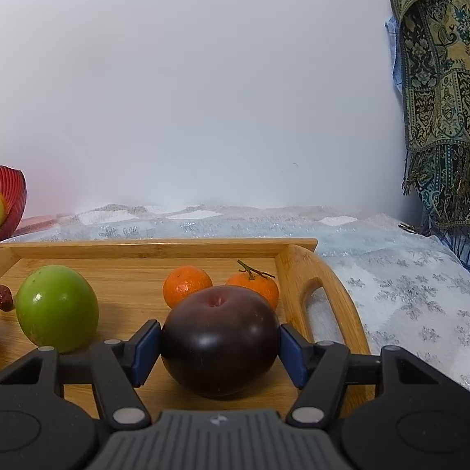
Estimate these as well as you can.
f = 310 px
**A point further along the ray from the green apple past the dark purple fruit at x=219, y=337 lies on which side of the dark purple fruit at x=219, y=337, right or left?**
right

**A vertical line starts at the photo's centre and slides sideways. To cross the green apple before reaching a side edge, which way should it slide, right or left?**
left

